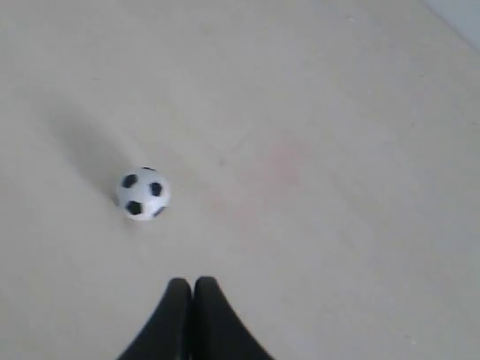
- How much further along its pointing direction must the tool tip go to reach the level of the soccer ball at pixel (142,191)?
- Looks like 15.2 cm.
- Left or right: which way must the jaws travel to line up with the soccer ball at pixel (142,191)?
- Looks like left.
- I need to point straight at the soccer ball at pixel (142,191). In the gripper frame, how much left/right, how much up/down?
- You'd move 3.2 cm to the left and 2.0 cm down.
